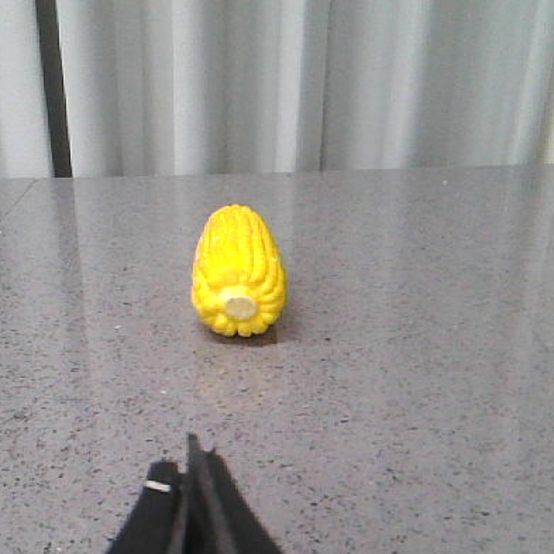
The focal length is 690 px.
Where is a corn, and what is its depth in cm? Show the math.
Position in the image: (238, 272)
Opposite edges: (192, 269), (285, 273)
Size in pixels = √((285 − 192)² + (273 − 269)²) = 93 px
Actual size ≈ 5.1 cm
Depth = focal length × actual size / size in pixels = 690 × 5.1 / 93 = 37.8 cm
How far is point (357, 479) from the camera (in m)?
0.266
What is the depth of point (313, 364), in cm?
35.0
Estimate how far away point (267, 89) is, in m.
0.723
